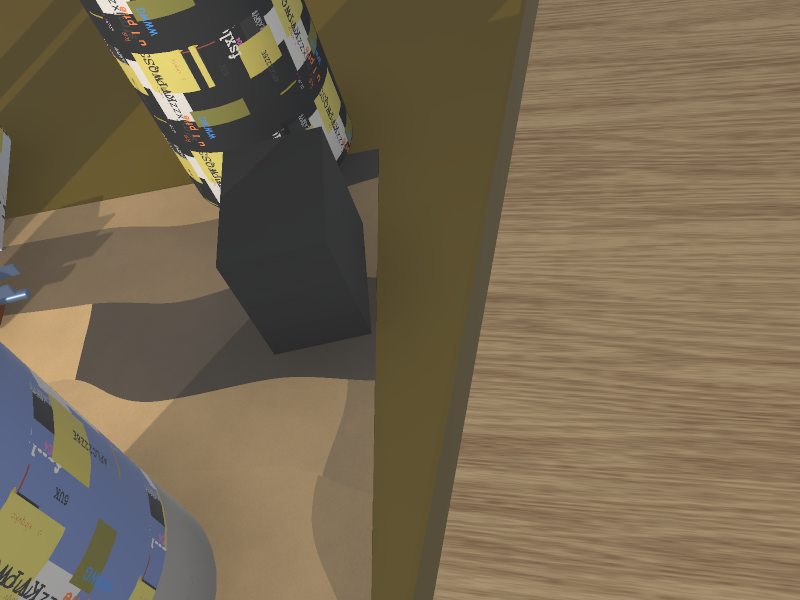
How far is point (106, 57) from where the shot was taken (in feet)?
1.77

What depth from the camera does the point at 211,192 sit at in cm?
41.2

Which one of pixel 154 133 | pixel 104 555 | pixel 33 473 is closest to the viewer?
pixel 33 473

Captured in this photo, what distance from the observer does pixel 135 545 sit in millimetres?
263

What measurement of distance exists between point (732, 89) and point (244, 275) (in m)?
1.25

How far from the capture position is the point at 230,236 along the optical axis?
1.078 ft

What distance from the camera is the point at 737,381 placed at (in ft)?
3.57

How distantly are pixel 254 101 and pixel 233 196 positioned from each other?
0.161 feet

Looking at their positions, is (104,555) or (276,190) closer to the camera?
(104,555)

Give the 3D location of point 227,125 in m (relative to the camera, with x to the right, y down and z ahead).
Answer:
(-0.074, -0.074, 0.371)

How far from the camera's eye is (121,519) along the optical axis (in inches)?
10.14

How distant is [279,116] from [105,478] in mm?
183

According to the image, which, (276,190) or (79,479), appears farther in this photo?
(276,190)

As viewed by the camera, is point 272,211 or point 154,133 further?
point 154,133

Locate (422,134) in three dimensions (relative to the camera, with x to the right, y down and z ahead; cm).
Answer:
(1.1, -8.1, 42.7)

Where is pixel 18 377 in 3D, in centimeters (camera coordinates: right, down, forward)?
(-10.0, 2.0, 22.8)

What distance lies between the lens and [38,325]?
0.41m

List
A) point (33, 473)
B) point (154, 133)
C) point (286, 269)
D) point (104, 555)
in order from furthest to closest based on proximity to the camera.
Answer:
1. point (154, 133)
2. point (286, 269)
3. point (104, 555)
4. point (33, 473)

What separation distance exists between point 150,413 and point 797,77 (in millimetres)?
1297

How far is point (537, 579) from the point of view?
1.01 meters

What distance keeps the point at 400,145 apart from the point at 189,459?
18.1cm

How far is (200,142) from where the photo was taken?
38.0cm

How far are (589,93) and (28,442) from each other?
1.36 m
